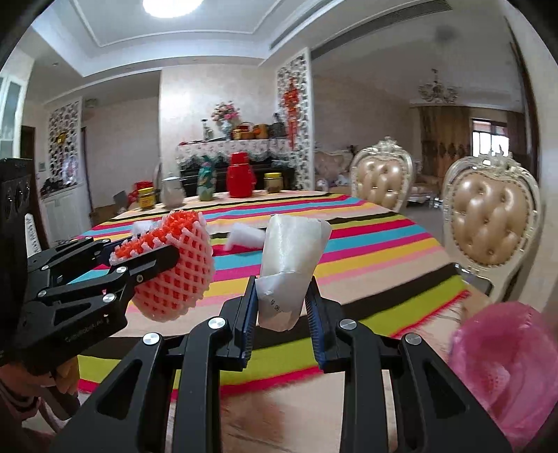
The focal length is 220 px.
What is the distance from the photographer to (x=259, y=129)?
283.7 centimetres

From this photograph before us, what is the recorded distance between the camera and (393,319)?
25.0cm

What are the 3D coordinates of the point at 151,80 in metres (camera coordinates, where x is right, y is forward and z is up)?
(-2.048, 2.416, 2.346)

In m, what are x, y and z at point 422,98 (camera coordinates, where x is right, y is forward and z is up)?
(2.594, 2.761, 2.354)

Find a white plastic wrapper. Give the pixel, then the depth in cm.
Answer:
[292, 254], 11.3 cm

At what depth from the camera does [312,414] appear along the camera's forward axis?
0.139 meters

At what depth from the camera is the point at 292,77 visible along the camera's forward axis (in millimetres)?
2553

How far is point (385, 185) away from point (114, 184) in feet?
13.908

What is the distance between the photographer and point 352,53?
7.150 feet

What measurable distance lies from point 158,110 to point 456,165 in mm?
4246

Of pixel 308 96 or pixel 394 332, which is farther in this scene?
pixel 308 96

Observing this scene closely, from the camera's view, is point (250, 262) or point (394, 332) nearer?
point (394, 332)

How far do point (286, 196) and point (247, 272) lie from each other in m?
0.716

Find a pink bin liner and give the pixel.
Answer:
(504, 363)

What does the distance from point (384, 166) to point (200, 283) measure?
142.4 centimetres

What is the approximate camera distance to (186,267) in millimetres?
161

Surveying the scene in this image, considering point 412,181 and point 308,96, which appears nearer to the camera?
point 412,181

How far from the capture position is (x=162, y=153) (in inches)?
102.42

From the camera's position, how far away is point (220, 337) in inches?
2.87
